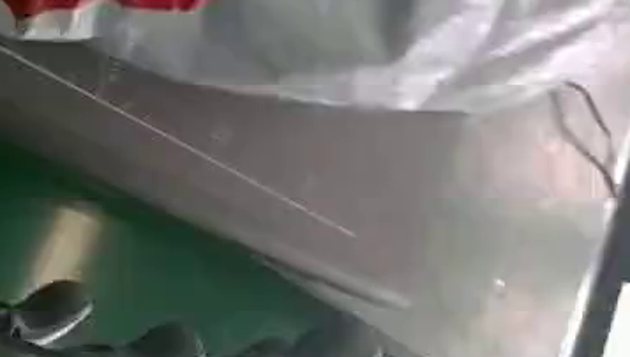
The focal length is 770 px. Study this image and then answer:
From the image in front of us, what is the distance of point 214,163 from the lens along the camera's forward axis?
245 millimetres

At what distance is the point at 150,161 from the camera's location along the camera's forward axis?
22.3 centimetres

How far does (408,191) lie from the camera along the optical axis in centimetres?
34.9

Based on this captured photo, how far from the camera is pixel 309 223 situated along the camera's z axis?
0.293 meters

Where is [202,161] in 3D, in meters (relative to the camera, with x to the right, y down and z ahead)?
(-0.036, -0.005, 0.240)

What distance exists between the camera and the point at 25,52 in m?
0.182

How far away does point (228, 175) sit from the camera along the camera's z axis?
0.823 ft

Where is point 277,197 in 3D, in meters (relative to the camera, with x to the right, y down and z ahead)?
(-0.014, 0.006, 0.273)

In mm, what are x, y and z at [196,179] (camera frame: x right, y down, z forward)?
(-38, 0, 240)

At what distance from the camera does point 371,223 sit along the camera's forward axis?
12.92 inches

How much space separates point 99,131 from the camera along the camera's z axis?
0.206m

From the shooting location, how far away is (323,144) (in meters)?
0.291
